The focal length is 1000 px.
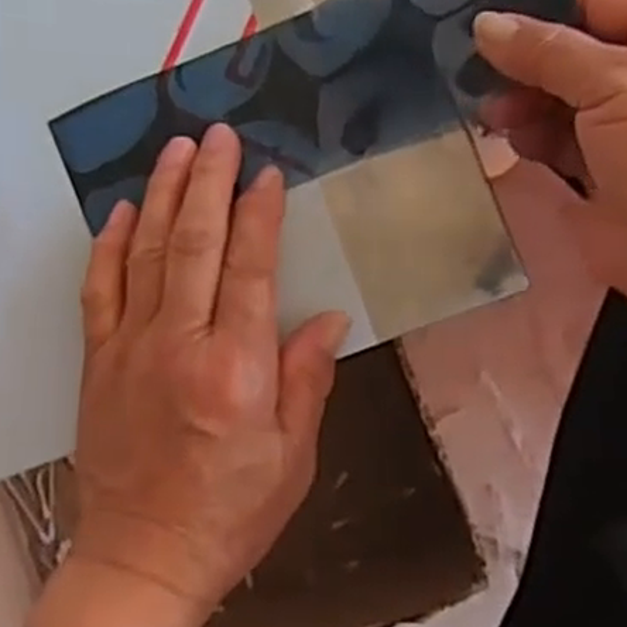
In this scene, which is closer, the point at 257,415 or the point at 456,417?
the point at 257,415

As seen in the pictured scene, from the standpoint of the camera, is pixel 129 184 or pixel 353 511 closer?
pixel 129 184

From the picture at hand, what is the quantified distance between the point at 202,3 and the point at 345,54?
0.192 feet

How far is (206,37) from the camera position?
0.37 metres

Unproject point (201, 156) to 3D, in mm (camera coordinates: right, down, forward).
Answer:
(-41, -58, 361)

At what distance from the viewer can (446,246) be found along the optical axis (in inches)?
14.54

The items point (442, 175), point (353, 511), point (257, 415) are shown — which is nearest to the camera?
point (257, 415)

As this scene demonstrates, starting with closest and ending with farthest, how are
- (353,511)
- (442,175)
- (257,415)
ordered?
1. (257,415)
2. (442,175)
3. (353,511)

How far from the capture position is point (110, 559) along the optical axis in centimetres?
33.5

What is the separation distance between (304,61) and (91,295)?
4.63 inches

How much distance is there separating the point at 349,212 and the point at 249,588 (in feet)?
1.64

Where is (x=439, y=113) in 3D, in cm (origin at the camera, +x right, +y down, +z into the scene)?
(4.6, -7.3, 36.8)

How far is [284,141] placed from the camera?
37.4cm

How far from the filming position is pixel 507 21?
32.9 centimetres

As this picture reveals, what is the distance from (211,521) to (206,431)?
0.100 ft

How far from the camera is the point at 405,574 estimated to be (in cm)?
81.0

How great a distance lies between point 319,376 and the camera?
359 millimetres

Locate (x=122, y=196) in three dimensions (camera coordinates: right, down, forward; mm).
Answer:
(-73, -44, 374)

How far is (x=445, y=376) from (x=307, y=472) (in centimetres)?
48.4

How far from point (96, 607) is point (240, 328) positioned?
0.10 m

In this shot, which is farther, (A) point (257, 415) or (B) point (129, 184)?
(B) point (129, 184)

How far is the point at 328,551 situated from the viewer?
802 millimetres

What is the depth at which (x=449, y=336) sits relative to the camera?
82.0cm
